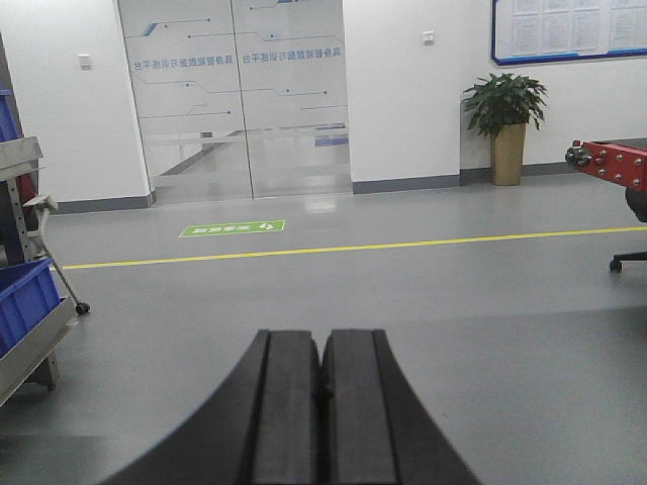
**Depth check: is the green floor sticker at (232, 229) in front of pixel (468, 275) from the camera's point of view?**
No.

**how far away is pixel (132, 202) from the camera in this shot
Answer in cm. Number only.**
422.7

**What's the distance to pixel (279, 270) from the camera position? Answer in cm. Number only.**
270.7

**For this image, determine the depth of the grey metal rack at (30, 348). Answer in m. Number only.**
1.439

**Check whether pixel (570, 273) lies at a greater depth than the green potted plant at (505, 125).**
No.

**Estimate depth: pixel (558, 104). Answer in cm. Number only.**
434.4

